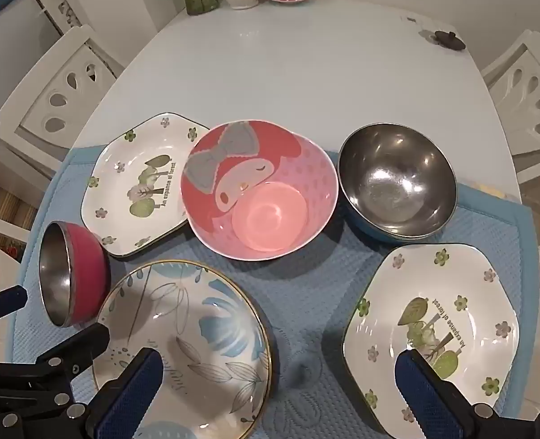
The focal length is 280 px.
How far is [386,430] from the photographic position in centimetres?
11.5

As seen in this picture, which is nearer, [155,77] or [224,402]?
[224,402]

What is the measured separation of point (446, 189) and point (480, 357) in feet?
0.38

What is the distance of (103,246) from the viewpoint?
187 mm

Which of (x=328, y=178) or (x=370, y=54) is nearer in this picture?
(x=328, y=178)

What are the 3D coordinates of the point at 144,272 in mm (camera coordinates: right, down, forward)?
(-89, 34, 180)

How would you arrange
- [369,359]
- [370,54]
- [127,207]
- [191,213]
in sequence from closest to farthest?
[369,359]
[191,213]
[127,207]
[370,54]

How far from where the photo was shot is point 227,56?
306 mm

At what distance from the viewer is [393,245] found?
17.4 cm

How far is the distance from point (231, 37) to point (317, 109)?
205mm

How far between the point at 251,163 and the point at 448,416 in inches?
7.28

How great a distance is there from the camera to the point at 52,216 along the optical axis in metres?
0.24

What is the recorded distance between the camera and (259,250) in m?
0.19

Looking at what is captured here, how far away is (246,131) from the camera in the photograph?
0.595 feet

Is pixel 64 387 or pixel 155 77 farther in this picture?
pixel 155 77

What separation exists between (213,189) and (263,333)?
0.332 feet

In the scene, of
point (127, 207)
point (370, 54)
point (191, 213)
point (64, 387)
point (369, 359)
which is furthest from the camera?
point (370, 54)

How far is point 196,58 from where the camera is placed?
0.32 m

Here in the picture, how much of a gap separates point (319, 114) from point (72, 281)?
0.24 meters

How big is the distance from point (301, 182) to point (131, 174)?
0.15m

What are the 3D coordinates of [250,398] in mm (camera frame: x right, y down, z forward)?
(-12, 110, 147)

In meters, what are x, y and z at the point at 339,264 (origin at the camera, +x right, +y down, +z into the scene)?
(0.046, 0.029, 0.178)

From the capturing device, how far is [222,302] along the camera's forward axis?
0.17 m
